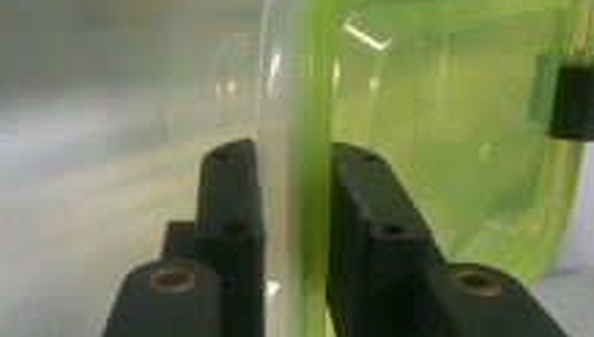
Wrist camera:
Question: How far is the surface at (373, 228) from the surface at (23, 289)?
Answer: About 7.8 cm

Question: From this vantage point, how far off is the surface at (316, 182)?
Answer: About 10.0 cm

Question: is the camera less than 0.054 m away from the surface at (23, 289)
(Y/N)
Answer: N

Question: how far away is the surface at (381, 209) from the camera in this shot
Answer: About 9.0 cm

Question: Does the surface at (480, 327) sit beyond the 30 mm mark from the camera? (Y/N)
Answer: Y

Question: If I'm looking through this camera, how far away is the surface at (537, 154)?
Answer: About 20.7 cm

